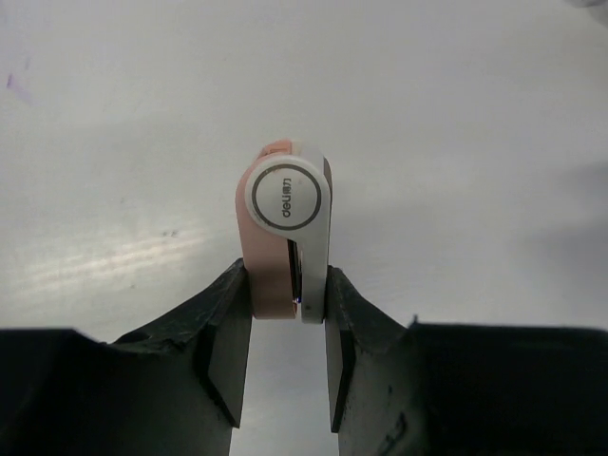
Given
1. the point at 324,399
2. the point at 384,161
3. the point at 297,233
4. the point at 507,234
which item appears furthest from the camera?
the point at 507,234

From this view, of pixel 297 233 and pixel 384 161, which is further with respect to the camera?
pixel 384 161

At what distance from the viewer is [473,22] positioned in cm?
29.1

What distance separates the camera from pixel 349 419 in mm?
79

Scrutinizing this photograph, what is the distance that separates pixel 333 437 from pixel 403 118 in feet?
0.717

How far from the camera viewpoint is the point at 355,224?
24.9 centimetres

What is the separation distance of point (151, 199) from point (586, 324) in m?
0.332

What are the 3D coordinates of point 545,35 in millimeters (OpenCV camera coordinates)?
(202, -164, 309)

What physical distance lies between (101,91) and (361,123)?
0.537 ft

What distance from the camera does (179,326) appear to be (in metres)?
0.083

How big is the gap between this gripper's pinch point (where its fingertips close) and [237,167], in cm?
10.6

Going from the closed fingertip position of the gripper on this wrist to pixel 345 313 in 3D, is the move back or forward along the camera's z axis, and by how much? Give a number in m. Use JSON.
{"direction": "back", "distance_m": 0.056}

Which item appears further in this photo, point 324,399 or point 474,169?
point 474,169

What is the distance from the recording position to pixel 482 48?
291 millimetres

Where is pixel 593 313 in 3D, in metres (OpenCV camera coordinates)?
(0.229, 0.065, 0.292)

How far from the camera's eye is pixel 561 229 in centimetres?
29.3

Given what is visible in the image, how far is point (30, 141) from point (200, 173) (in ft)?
0.304

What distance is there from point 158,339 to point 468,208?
0.253m

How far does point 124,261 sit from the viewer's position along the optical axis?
0.691 feet

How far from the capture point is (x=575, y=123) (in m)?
0.308

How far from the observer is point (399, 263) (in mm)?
254

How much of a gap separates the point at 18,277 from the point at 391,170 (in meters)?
0.232

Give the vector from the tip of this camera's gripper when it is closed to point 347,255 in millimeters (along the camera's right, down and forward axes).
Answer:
(34, -1, 96)

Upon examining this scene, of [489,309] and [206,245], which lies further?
[489,309]

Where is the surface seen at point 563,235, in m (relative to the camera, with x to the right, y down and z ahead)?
(0.206, 0.003, 0.293)

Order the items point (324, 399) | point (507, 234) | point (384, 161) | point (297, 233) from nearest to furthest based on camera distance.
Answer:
1. point (297, 233)
2. point (324, 399)
3. point (384, 161)
4. point (507, 234)

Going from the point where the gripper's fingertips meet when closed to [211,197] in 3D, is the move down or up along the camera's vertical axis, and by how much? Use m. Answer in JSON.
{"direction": "up", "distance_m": 0.037}
